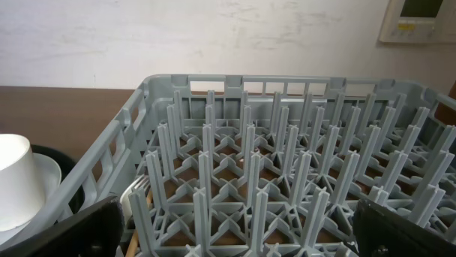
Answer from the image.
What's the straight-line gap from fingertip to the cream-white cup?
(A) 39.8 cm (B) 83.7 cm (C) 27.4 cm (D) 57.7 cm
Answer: (C) 27.4 cm
